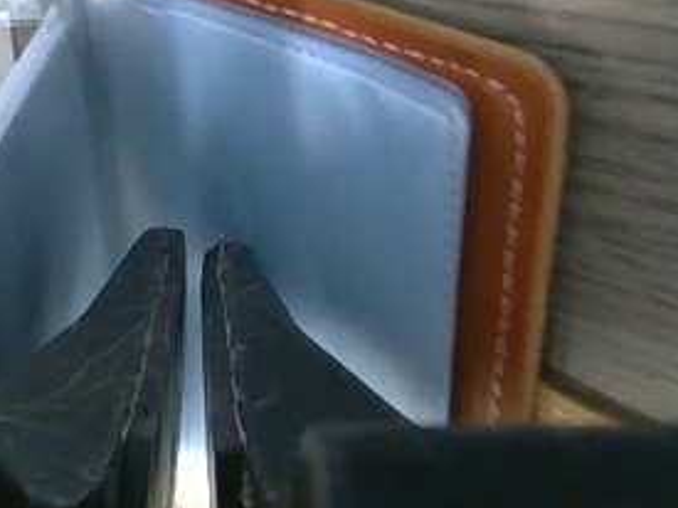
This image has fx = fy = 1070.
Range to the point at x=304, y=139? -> approx. 0.129m
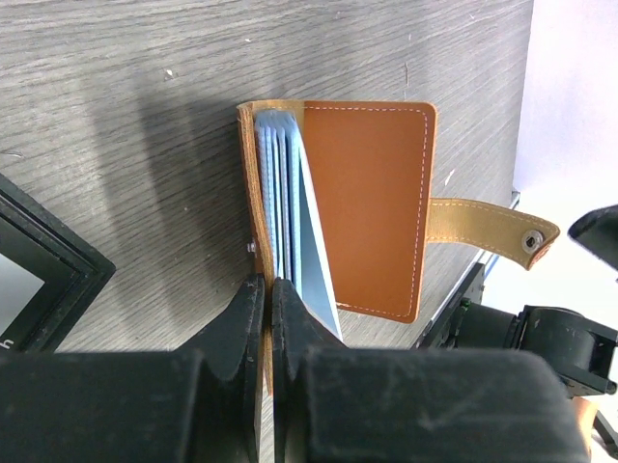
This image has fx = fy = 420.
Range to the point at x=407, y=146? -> approx. 0.170m
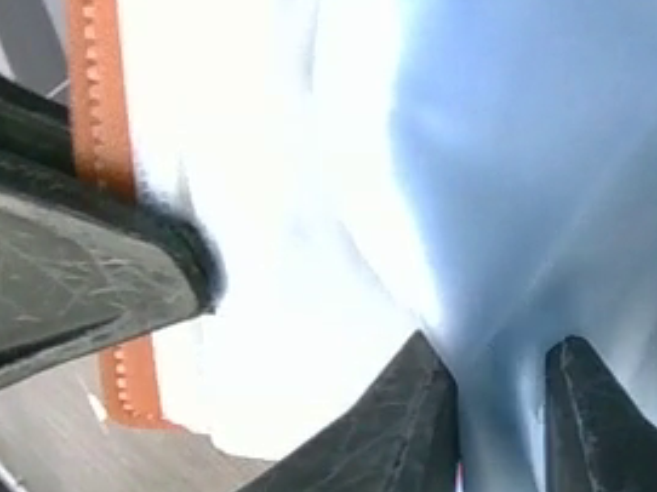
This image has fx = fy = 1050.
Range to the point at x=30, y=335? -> approx. 0.171m
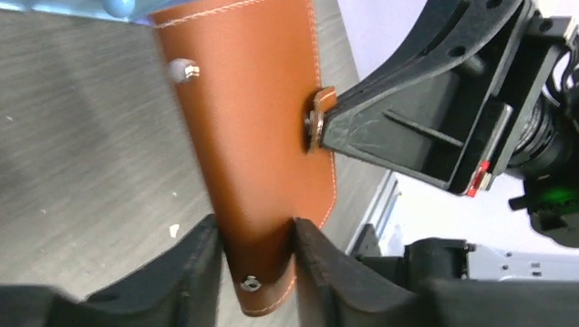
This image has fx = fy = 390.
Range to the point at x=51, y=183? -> approx. 0.214m
